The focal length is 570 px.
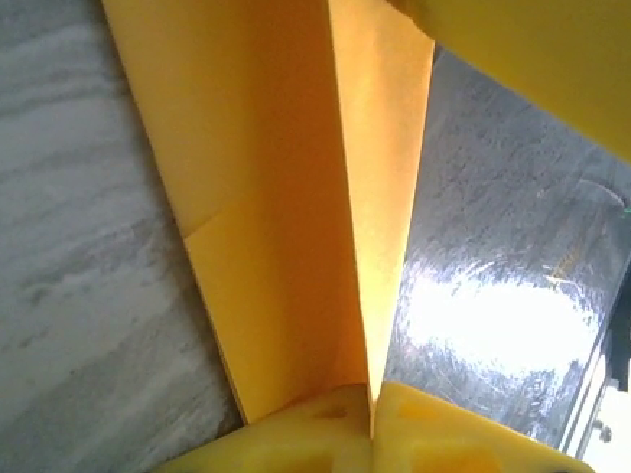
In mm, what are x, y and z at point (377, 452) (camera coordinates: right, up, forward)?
(8, -26, 69)

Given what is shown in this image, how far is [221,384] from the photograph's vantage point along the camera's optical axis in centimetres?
7.8

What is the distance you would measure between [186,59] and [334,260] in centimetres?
3.5

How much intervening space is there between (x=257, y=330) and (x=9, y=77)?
0.139 ft

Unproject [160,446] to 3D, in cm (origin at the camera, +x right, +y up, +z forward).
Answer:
(-1.9, -2.5, 7.1)

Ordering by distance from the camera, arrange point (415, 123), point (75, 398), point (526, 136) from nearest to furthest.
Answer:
point (75, 398)
point (415, 123)
point (526, 136)

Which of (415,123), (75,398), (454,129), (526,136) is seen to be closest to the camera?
(75,398)

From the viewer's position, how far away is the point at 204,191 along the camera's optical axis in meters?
0.067

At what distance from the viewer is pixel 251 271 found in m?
0.074

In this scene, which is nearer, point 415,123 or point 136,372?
point 136,372

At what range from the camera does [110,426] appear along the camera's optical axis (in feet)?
0.214

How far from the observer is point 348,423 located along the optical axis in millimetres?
77

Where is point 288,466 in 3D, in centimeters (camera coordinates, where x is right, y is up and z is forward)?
(-0.3, -2.9, 7.4)

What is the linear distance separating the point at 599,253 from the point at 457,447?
212 mm

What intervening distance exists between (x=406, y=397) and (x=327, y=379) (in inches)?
0.49

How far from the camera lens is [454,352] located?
137 millimetres

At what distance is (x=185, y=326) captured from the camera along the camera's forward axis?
7.1 centimetres

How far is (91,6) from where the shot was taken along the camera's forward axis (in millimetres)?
54

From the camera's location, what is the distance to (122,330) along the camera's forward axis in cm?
6.4

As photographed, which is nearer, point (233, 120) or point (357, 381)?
point (233, 120)

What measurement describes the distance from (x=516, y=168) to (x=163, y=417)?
11.4cm

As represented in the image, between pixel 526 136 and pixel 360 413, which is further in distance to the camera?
pixel 526 136

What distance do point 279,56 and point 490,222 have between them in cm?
9.2
